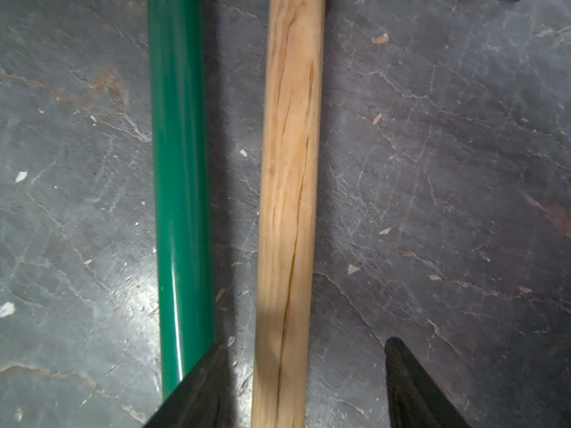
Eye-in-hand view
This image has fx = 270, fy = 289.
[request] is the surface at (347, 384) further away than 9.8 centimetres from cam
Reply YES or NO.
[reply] YES
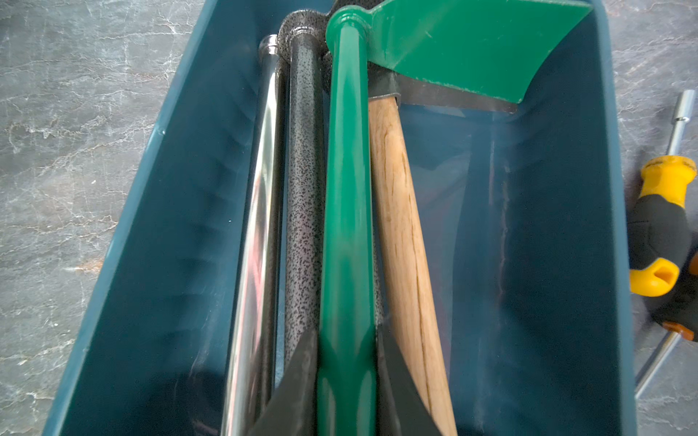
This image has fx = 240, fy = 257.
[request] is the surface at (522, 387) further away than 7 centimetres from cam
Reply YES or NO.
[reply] YES
